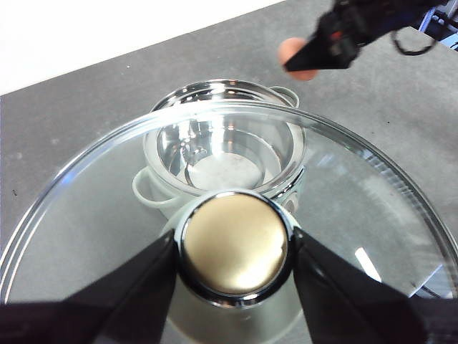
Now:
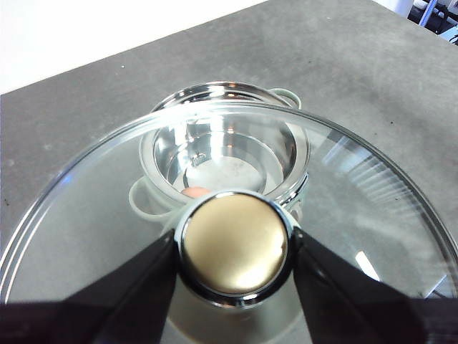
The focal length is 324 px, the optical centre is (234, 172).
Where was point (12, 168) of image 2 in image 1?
[20, 161]
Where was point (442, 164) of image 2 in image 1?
[437, 162]
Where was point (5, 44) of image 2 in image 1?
[16, 42]
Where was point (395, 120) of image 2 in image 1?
[391, 119]
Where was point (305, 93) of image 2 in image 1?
[305, 93]
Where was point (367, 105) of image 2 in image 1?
[365, 105]
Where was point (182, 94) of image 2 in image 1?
[185, 91]
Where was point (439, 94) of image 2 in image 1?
[435, 95]
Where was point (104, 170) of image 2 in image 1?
[109, 163]
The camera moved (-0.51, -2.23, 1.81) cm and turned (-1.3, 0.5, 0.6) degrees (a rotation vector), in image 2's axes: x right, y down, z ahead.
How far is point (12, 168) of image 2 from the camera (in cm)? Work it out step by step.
In image 1: (20, 161)
Lens distortion: small
Without the rotation = (20, 161) rotated by (1.3, -0.5, -0.6) degrees = (16, 156)
Parallax in y = 156 - 168 = -12 px
Pixels from centre = 156 - 172 = -16 px
Depth = (focal length * move down - pixels from centre * move ahead) / parallax = (324 * (-2.23) - (-16) * 1.81) / (-12) = (-722.52 - (-28.96)) / (-12) = -693.56 / (-12) = 57.8 cm
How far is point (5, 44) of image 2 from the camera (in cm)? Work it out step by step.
In image 1: (16, 42)
Lens distortion: small
Without the rotation = (16, 42) rotated by (1.3, -0.5, -0.6) degrees = (8, 35)
Parallax in y = 35 - 44 = -9 px, too small to triangulate
Estimated depth ≈ 62.5 cm
